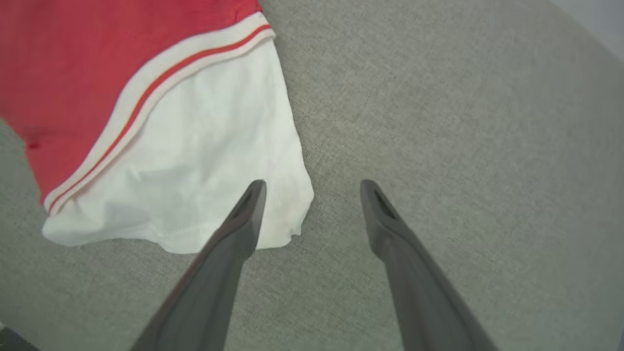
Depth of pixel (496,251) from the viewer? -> From where the picture was taken, pixel (496,251) is about 168 mm away.
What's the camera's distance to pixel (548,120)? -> From the viewpoint of this photo, pixel (548,120) is 190 mm away.
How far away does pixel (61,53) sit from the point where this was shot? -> From the lens, pixel (61,53) is about 137 mm away.
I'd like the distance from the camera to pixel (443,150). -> Relative to the camera, pixel (443,150) sits at a depth of 169 mm.
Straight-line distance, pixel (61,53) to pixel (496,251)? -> The Euclidean distance from pixel (61,53) to pixel (496,251) measures 318 mm.
